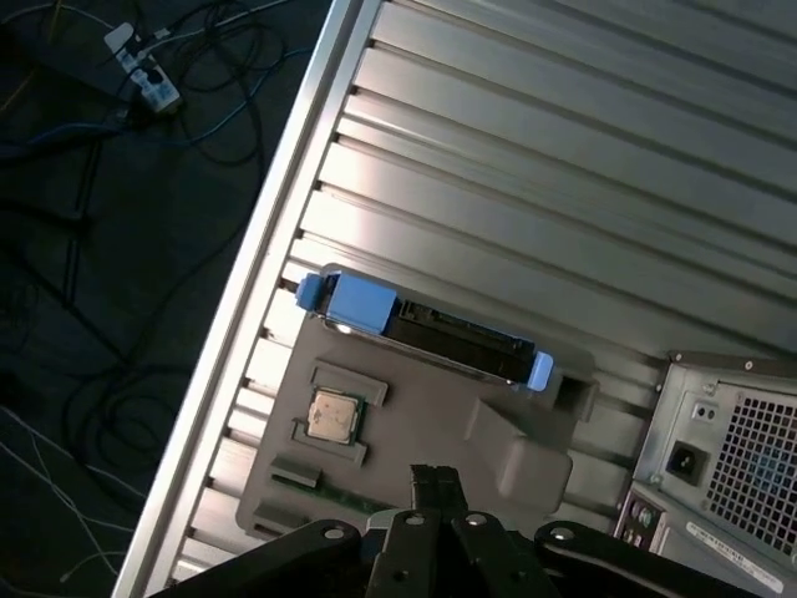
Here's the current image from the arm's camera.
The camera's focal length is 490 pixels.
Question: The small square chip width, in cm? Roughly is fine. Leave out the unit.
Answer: 3

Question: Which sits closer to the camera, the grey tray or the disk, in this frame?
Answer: disk

